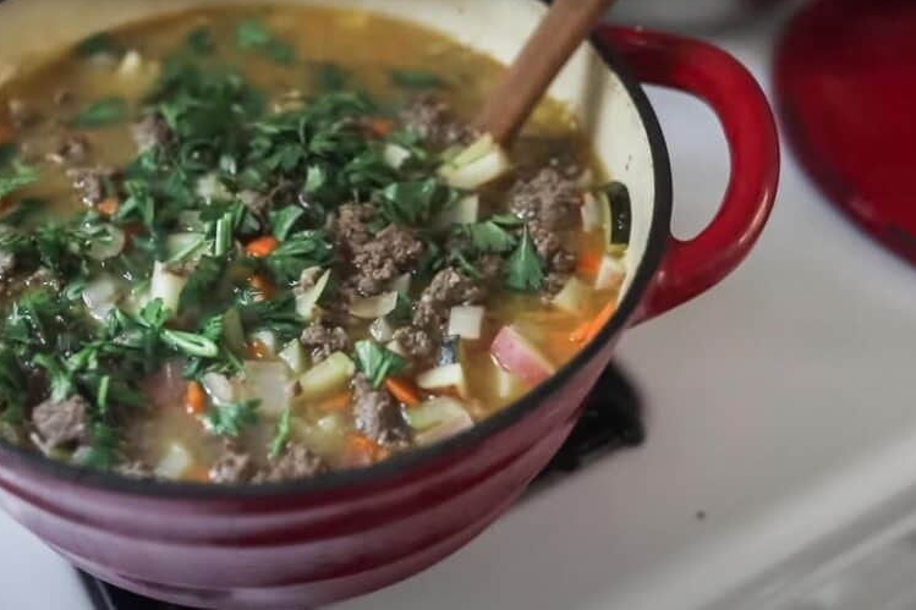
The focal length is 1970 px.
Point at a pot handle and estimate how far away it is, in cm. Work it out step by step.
Pixel: (744, 154)
Endpoints: (698, 42), (719, 280)
Apparent size = sqrt((719 - 698)^2 + (280 - 42)^2) = 239 px
Physical size ≈ 7.5 cm
Distance = focal length * physical size / apparent size = 1970 * 7.5 / 239 = 61.8 cm
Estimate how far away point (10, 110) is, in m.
0.733
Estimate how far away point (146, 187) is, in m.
0.691
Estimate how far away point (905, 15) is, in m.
0.838
